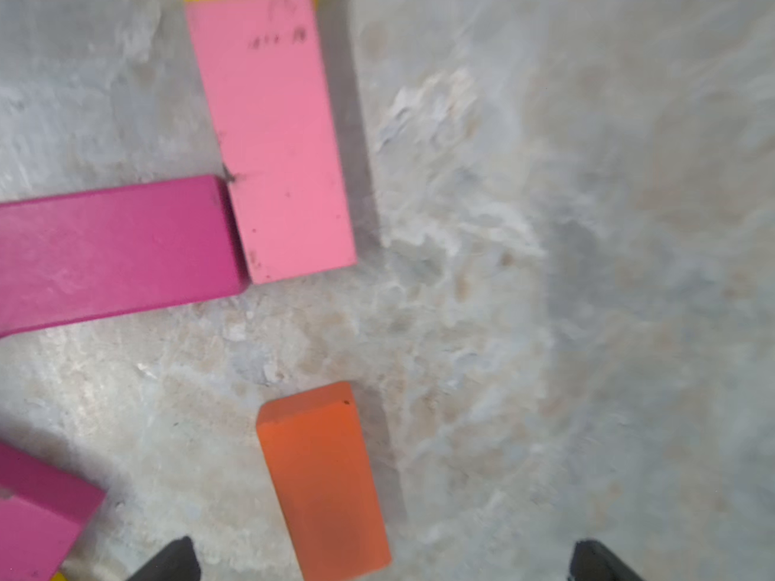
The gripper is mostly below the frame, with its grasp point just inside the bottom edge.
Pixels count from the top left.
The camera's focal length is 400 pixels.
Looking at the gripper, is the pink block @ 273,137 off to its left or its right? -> Confirmed: left.
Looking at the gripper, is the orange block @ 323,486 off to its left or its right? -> Confirmed: left.
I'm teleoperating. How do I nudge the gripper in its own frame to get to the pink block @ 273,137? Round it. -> Go 1 in left, 3 in up and 2 in forward.
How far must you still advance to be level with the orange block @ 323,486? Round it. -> 1 in more.
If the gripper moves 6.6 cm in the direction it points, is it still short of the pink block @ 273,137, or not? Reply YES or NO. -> NO
